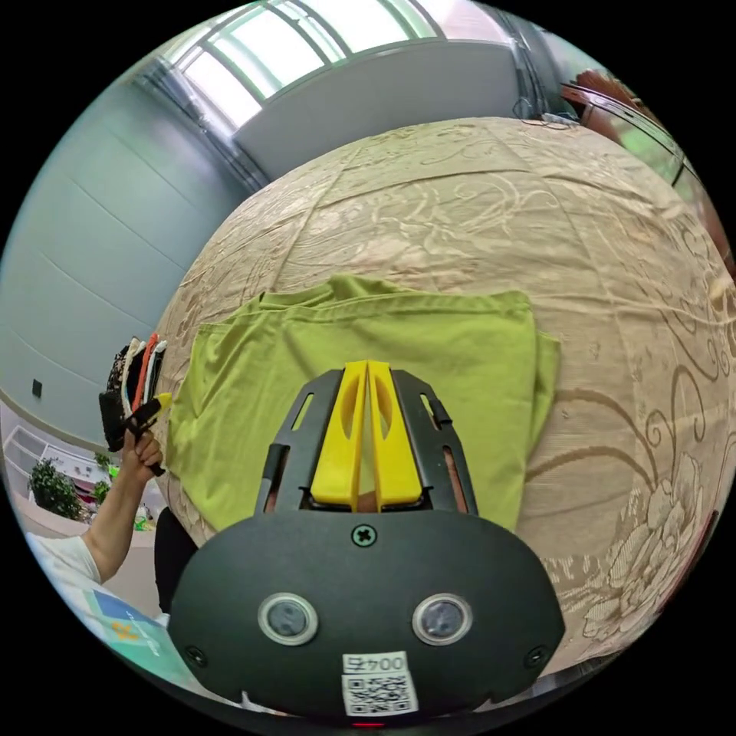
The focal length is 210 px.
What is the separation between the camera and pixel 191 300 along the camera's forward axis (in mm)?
697

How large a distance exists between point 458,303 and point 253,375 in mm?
330

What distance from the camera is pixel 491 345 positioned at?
195mm

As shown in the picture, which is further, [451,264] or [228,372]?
[228,372]

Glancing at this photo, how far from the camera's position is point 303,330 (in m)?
0.326

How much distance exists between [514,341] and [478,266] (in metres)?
0.132

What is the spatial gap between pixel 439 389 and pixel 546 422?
11.5 cm

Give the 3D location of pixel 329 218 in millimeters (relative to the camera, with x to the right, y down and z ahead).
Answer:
(-100, -380, 440)

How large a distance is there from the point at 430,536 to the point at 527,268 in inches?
12.53

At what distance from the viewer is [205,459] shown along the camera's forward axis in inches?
12.23

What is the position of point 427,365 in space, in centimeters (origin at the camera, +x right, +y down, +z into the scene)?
(6.1, -0.9, 22.4)

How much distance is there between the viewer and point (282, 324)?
0.350 meters

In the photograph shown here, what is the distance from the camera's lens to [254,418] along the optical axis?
0.989 ft

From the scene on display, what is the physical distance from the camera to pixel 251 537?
0.137 ft

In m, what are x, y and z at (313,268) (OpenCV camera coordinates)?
(-0.109, -0.203, 0.378)

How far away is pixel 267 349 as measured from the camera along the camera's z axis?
1.124 feet

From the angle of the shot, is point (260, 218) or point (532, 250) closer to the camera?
point (532, 250)

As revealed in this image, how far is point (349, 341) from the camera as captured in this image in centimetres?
28.4

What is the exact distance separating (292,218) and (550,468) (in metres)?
0.804

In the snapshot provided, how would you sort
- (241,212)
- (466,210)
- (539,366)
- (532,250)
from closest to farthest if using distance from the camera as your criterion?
(539,366)
(532,250)
(466,210)
(241,212)

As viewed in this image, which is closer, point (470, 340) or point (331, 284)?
point (470, 340)

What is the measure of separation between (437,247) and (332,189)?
19.40 inches

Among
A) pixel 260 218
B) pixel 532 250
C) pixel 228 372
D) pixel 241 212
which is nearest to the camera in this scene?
pixel 532 250
